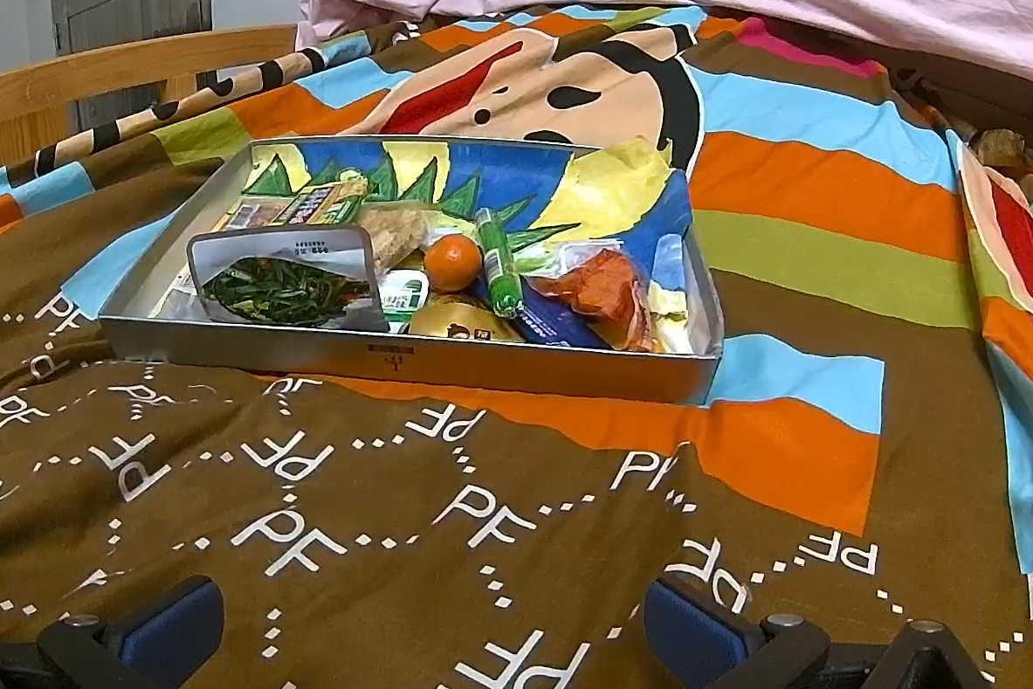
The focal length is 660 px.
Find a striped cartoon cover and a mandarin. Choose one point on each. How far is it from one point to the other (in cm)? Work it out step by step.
Striped cartoon cover: pixel (820, 190), depth: about 41.2 cm
Mandarin: pixel (455, 260), depth: about 36.7 cm
Difference across the image: about 29.3 cm
Depth difference = 41.2 - 36.7 = 4.5 cm
Total distance = sqrt(difference across the image^2 + depth difference^2) = sqrt(29.3^2 + 4.5^2) = 29.6 cm
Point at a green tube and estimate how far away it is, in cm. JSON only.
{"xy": [499, 265], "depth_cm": 36.3}
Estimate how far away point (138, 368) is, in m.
0.35
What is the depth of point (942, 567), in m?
0.19
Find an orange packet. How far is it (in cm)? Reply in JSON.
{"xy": [602, 286], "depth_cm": 35.4}
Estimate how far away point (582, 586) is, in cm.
20.9
